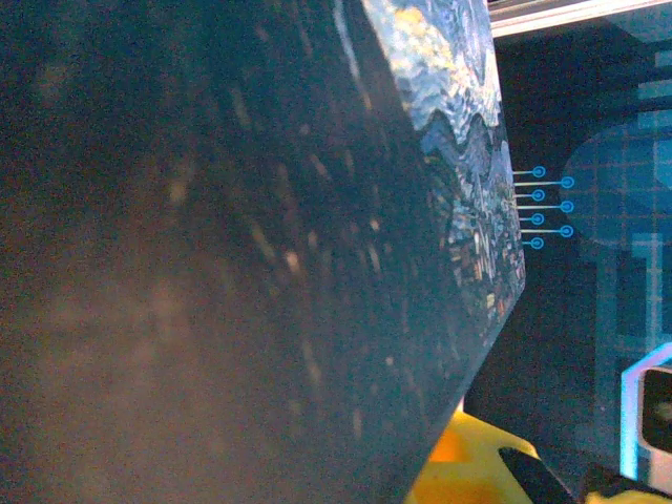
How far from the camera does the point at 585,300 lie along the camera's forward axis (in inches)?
22.80

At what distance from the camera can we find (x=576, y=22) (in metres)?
0.620

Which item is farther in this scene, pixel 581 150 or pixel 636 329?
pixel 581 150

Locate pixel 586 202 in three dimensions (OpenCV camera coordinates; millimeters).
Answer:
(366, -72, 592)

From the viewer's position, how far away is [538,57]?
64.3 centimetres

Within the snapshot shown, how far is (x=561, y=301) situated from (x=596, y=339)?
0.220ft

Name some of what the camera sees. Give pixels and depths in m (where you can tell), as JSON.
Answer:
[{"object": "dark blue box", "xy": [211, 264]}, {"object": "blue panel", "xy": [620, 210], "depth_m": 0.572}, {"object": "bright rail", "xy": [567, 12]}]

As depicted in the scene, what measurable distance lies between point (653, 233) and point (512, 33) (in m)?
0.377

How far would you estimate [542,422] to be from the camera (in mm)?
588

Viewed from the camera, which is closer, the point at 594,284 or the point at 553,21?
the point at 594,284

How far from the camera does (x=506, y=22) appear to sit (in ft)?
2.126

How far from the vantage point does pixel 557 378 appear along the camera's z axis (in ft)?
1.919

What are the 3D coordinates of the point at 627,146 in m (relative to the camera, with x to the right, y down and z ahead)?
(0.415, -0.149, 0.575)

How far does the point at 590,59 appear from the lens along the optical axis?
608 mm

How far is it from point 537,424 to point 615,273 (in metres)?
0.244

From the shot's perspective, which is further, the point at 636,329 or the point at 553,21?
the point at 553,21

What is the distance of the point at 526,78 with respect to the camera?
648mm

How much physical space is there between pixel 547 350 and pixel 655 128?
0.345m
